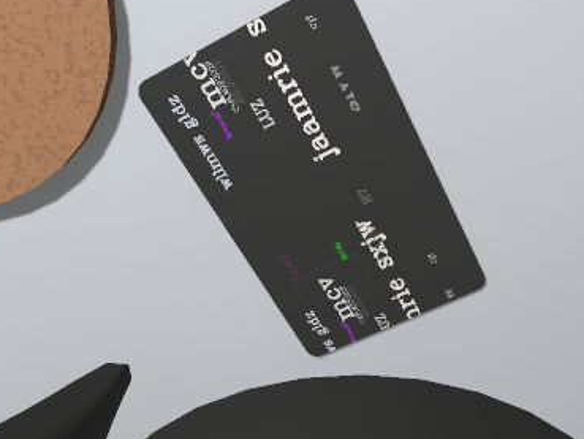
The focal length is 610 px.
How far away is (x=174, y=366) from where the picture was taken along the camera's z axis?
17.9 centimetres

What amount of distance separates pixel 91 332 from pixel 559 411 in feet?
0.45

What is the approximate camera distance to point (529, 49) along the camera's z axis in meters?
0.13

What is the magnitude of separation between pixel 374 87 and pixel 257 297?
0.06 m

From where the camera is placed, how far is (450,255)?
0.511 ft

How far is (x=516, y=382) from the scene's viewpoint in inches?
6.74

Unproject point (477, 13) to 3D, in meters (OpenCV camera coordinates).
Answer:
(0.041, -0.045, 0.132)

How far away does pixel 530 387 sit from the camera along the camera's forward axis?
171 millimetres

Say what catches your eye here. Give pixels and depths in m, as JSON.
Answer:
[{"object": "card", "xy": [317, 170], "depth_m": 0.150}]

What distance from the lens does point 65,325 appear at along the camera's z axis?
0.580ft

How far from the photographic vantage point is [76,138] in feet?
0.49

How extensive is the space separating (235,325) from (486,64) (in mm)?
95

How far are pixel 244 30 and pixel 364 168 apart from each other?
4.2 cm

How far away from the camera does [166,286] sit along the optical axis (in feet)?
0.55

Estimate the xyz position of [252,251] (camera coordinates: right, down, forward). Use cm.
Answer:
(-1.0, 0.8, 16.1)
